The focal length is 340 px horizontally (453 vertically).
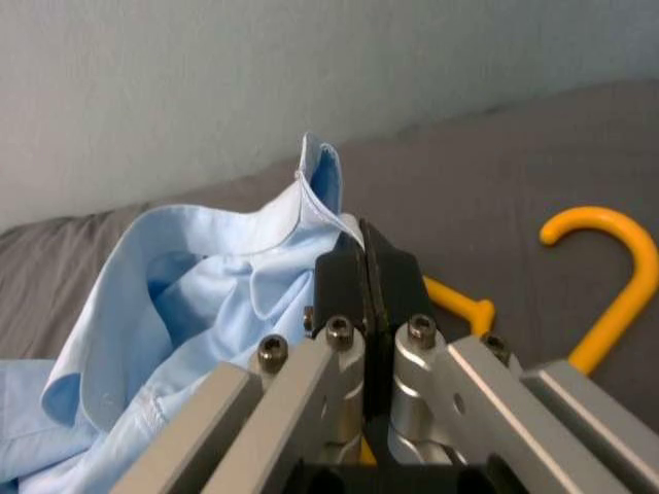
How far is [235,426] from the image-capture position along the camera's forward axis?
72 mm

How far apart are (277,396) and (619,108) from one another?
36.4 centimetres

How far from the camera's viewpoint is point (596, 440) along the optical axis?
63mm

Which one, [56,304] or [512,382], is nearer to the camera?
[512,382]

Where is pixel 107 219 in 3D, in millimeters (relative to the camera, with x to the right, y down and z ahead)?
(-381, -38, 577)

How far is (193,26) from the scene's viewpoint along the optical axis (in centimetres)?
38.9

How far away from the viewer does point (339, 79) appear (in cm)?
38.8

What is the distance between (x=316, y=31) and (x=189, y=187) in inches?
12.09

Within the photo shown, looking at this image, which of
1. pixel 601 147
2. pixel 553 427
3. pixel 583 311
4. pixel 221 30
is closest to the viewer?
pixel 553 427

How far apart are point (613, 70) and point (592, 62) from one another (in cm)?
1.9

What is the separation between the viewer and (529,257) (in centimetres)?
23.4

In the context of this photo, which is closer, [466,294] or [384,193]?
[466,294]

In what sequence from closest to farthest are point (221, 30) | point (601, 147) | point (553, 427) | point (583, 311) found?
point (553, 427), point (583, 311), point (601, 147), point (221, 30)

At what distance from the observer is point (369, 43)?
35.6 centimetres

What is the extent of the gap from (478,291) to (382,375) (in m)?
0.16

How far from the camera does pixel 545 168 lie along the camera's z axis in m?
0.28

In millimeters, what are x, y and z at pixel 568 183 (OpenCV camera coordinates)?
(189, -38, 259)

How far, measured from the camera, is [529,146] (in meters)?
0.30

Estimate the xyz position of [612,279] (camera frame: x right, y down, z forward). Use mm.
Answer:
(177, 14, 205)

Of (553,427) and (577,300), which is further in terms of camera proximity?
(577,300)

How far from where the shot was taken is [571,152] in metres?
0.28

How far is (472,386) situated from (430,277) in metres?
0.19

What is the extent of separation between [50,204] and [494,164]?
0.81 meters
